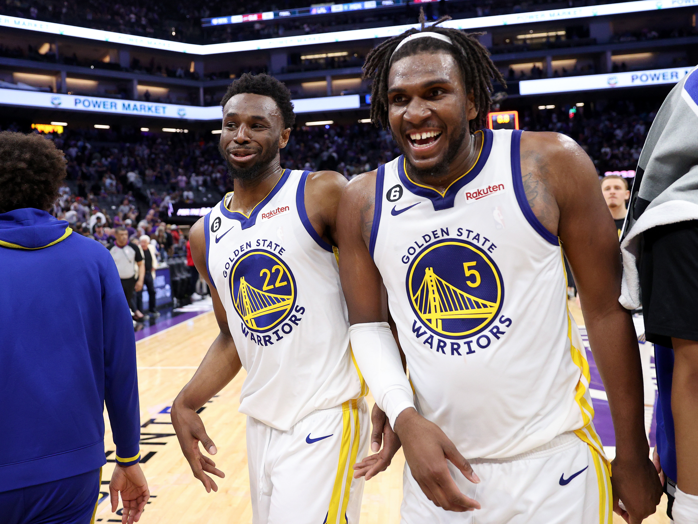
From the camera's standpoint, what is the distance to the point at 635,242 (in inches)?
50.0

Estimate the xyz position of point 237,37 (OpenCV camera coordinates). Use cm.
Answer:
(-566, -1143, 3003)

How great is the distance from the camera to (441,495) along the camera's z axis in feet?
4.16

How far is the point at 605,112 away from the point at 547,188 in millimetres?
28380

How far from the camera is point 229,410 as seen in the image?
5.18m

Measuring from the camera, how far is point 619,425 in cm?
137

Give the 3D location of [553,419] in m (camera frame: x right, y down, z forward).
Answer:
(0.49, 0.38, 1.40)

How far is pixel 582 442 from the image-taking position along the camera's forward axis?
143cm

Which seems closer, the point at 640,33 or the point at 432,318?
the point at 432,318

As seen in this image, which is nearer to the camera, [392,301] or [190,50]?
[392,301]

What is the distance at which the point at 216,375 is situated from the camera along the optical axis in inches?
88.7

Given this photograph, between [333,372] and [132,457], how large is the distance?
0.74 meters

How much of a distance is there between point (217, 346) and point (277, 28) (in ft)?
104

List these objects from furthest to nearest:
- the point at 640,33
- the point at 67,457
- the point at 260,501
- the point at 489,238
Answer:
the point at 640,33, the point at 260,501, the point at 67,457, the point at 489,238

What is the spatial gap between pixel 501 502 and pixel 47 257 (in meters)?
1.44

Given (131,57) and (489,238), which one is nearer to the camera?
(489,238)

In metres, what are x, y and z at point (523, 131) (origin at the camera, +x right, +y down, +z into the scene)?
(0.45, -0.33, 1.49)

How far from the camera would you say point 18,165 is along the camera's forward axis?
180cm

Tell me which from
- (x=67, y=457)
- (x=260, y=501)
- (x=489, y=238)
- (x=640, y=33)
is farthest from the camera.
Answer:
(x=640, y=33)

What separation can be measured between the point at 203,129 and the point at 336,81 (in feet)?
23.9

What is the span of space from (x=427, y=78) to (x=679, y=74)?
26.7 meters

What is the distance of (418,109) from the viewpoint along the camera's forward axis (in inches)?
55.5

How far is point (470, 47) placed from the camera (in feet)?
5.21
